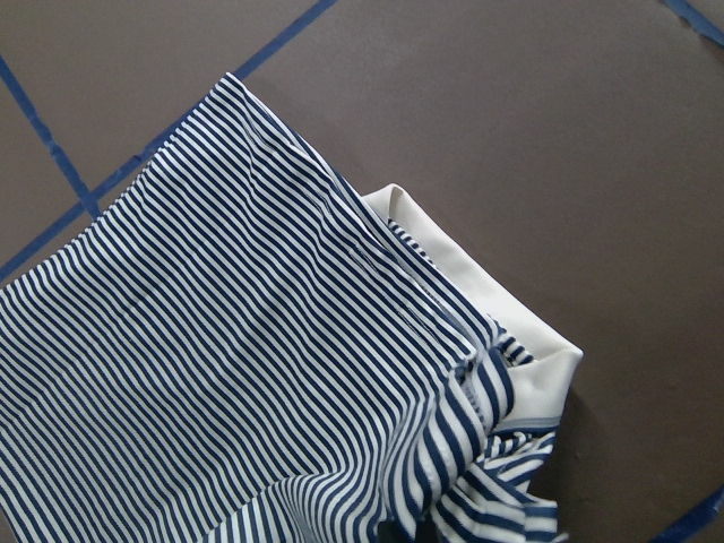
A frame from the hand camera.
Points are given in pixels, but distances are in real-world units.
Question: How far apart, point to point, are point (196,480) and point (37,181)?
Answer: approx 0.260 meters

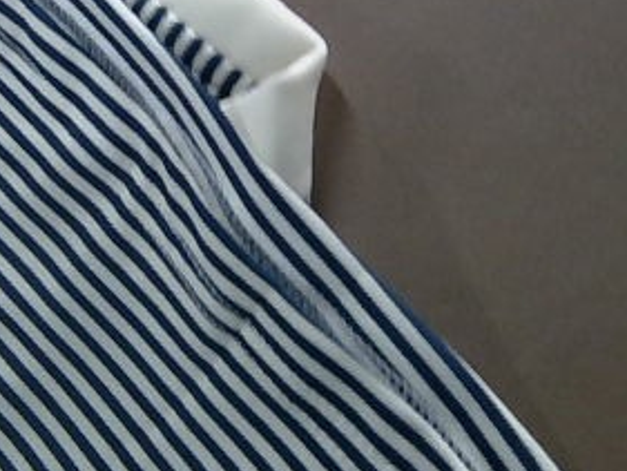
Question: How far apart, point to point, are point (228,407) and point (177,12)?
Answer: approx 0.100 meters

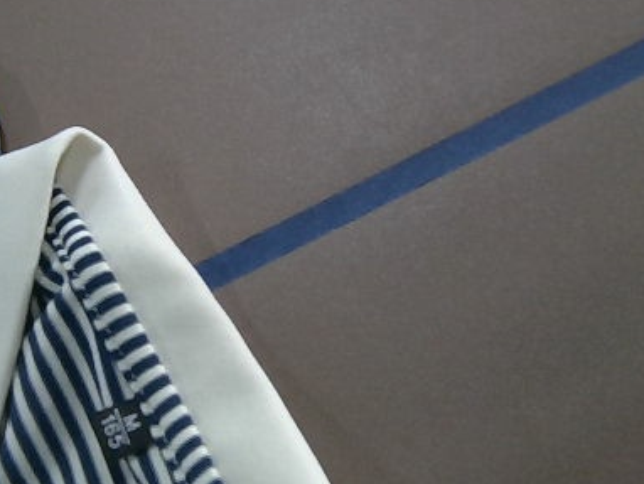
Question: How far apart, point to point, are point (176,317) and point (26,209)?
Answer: approx 0.056 meters

